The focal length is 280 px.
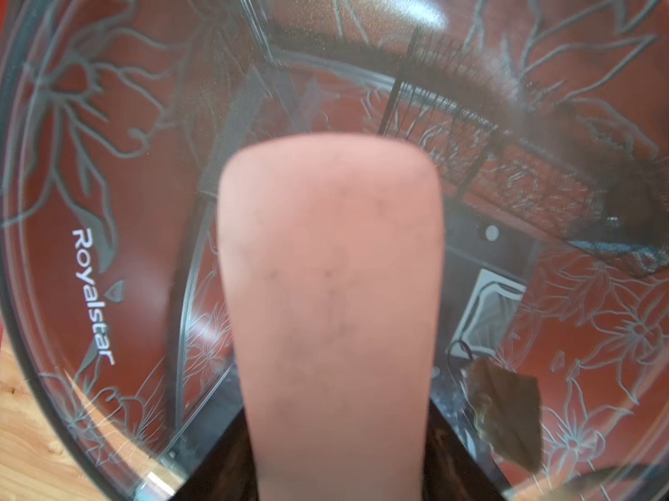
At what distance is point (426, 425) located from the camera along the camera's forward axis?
78 millimetres

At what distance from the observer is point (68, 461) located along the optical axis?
266 millimetres

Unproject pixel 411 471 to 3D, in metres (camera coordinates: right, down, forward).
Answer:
(0.020, 0.053, 0.074)

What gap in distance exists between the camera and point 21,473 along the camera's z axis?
27.3 centimetres

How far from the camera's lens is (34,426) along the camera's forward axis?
263 millimetres

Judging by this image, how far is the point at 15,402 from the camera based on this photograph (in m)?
0.261

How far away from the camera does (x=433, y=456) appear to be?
77 millimetres

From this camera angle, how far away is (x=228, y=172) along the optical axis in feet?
0.171

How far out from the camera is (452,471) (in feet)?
0.222

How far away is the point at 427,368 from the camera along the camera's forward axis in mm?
67

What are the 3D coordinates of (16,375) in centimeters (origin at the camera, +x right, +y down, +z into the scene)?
(-28.4, 10.4, 25.7)

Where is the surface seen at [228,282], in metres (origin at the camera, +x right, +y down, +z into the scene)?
(-0.020, 0.006, 0.054)
